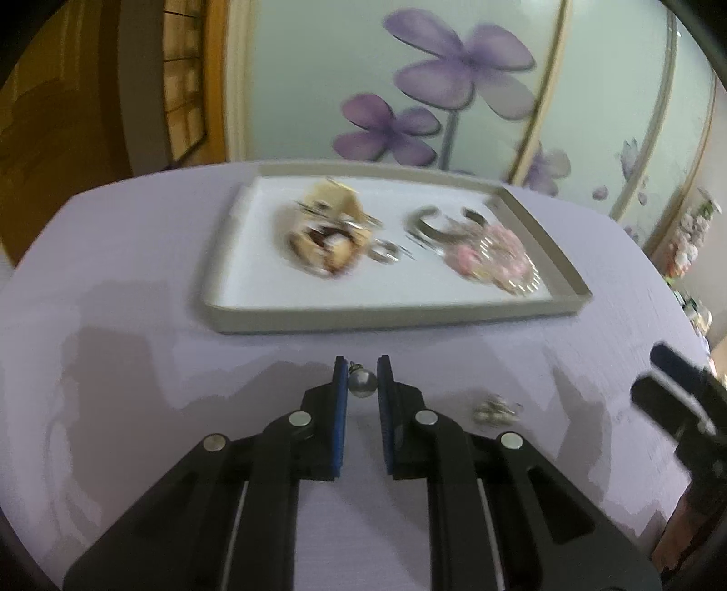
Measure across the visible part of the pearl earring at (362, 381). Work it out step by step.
Physical size ≈ 1.4 cm
Edge pixels: (360, 398), (364, 367)
Apparent size = sqrt((364 - 360)^2 + (398 - 367)^2) = 31 px
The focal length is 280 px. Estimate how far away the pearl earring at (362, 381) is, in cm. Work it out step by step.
Distance from the camera = focal length * physical size / apparent size = 280 * 1.4 / 31 = 12.6 cm
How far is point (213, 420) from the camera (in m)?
0.118
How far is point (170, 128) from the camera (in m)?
1.674
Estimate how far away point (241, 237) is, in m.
0.200
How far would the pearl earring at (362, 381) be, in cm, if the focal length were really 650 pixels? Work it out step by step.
Distance from the camera = focal length * physical size / apparent size = 650 * 1.4 / 31 = 29.4 cm
